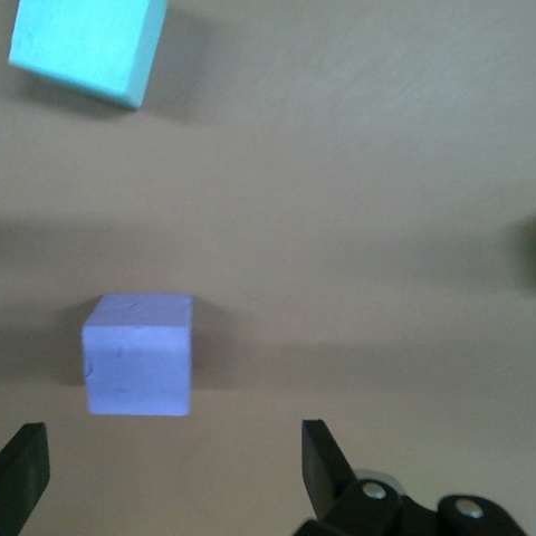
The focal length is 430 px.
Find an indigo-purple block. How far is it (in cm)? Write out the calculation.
Location: (136, 334)
Edge pixels: (84, 354), (190, 354)
Apparent size = 190 - 84 = 106 px
Real size: about 5.8 cm
Depth = focal length * real size / apparent size = 430 * 5.8 / 106 = 23.5 cm
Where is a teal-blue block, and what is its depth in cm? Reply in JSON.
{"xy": [92, 45], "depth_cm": 19.7}
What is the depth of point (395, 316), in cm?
30.8
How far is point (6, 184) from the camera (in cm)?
27.9
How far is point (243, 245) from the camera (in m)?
0.292
